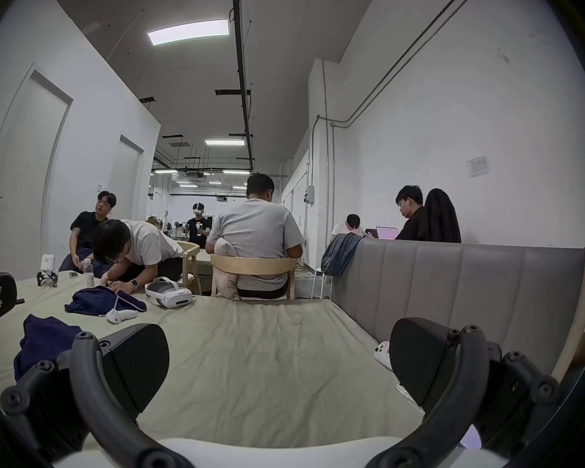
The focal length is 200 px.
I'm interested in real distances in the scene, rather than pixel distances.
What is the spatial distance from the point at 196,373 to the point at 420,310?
2.061 feet

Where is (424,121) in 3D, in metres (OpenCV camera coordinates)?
(1.553, -1.267, 1.705)

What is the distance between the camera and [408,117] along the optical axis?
1.962 m

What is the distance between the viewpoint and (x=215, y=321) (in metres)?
0.723

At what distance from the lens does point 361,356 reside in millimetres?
541

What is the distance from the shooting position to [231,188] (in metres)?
6.397

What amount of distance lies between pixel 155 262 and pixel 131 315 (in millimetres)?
499

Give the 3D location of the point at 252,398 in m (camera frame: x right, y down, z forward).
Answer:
(-0.084, 0.384, 0.348)

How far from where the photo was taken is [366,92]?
2.876 metres

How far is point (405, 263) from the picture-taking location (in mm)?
544

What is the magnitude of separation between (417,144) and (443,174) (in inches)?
22.64

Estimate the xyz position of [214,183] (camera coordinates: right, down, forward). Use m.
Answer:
(-2.676, -1.747, 6.291)

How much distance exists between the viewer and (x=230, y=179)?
20.909 ft

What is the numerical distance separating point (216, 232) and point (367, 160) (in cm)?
294.9

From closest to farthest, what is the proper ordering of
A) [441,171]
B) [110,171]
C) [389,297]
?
[389,297] < [441,171] < [110,171]

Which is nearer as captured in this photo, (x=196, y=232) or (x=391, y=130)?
(x=391, y=130)

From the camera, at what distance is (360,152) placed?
3.376 m

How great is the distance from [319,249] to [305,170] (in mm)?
2290

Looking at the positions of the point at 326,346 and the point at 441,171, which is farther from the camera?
the point at 441,171

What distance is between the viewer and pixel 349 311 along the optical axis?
868 millimetres

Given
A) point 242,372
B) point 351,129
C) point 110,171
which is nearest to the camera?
point 242,372

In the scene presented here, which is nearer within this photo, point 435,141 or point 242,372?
point 242,372

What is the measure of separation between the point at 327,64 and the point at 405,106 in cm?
333.3
